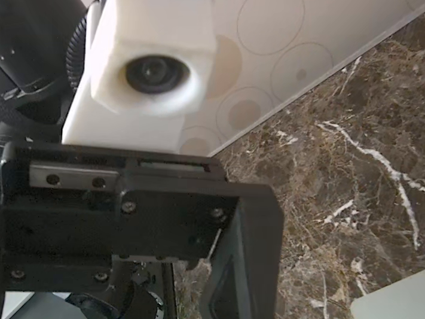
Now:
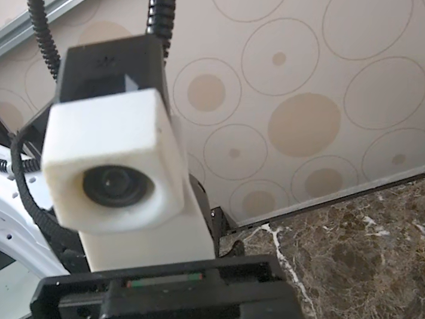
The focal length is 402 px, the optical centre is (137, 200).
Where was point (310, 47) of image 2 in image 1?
out of view
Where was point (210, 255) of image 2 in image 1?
moved
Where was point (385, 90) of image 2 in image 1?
[269, 15]
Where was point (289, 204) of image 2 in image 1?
[220, 143]
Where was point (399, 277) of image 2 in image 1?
[309, 172]
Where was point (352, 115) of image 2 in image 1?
[248, 45]
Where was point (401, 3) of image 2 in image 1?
out of view
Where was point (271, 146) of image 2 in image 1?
hidden
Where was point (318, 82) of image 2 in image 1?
hidden
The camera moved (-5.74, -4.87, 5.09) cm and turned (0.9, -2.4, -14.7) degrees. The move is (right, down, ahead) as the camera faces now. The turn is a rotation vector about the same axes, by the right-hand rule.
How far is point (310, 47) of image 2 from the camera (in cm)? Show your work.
In image 1: out of view, so can't triangulate
Depth by eye ≈ 54.3 cm
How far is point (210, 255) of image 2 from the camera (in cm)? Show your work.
In image 1: it moved, so can't triangulate
Depth by eye ≈ 16.0 cm
